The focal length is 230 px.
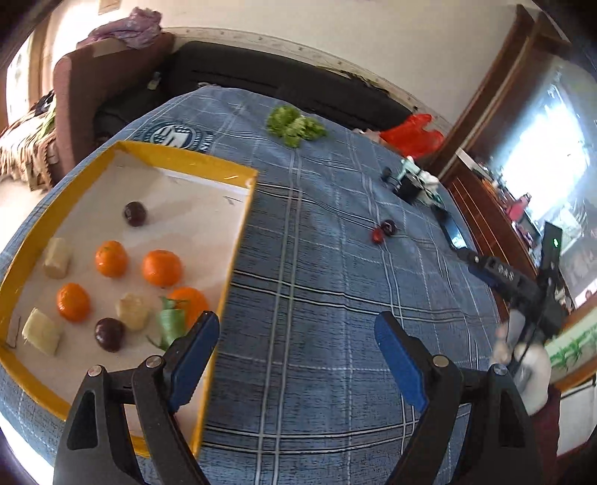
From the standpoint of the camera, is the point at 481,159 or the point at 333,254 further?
the point at 481,159

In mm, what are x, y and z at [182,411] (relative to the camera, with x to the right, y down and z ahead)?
(-91, 127, 131)

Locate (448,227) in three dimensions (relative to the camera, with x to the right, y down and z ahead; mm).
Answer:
(370, -58, 475)

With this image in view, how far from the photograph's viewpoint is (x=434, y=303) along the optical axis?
31.2 cm

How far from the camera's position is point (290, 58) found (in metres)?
1.189

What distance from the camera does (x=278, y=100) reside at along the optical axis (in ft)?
1.965

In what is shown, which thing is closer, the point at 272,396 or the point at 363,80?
the point at 272,396

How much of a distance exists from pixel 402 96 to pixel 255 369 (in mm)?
1909

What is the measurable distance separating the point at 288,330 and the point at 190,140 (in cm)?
34.7

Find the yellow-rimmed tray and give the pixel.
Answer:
(236,238)

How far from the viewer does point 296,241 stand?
0.949 feet

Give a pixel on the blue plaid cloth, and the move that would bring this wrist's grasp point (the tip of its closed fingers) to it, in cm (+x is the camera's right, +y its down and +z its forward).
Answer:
(317, 283), offset (2.3, 0.3, 13.1)

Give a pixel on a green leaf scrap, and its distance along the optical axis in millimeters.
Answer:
[171,324], 148 millimeters

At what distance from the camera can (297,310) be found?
0.232 metres

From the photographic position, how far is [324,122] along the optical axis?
0.608m

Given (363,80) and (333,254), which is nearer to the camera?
(333,254)

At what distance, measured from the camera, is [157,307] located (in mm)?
175

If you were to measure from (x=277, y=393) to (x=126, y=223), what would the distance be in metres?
0.240

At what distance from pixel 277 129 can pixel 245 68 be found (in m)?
1.127

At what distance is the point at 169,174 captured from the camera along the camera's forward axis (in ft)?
0.905
